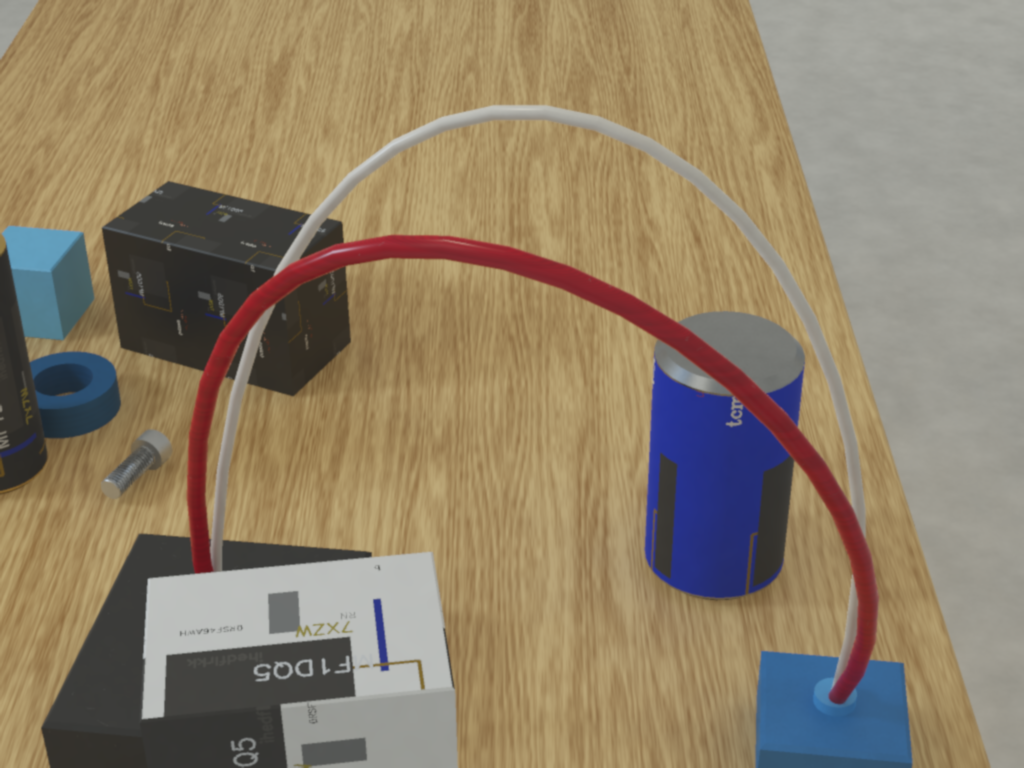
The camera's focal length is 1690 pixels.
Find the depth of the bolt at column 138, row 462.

86 cm

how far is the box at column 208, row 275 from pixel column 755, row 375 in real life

33 cm

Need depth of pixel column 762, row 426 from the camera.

73 cm

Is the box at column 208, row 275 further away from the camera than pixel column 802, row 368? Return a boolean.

true

